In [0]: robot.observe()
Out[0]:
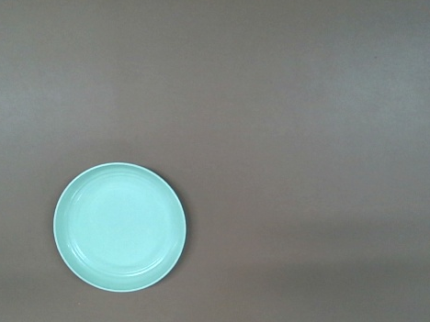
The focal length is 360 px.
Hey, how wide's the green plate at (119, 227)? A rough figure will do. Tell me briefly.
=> Roughly 20 centimeters.
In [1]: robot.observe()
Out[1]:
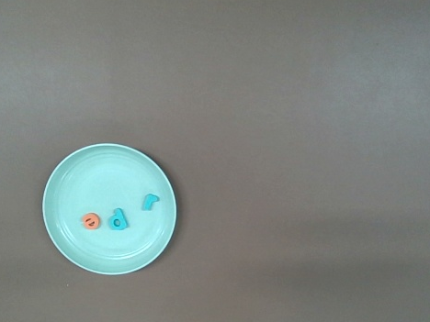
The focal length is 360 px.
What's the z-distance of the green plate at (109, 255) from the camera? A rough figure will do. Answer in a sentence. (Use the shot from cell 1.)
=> I'd say 56 centimeters.
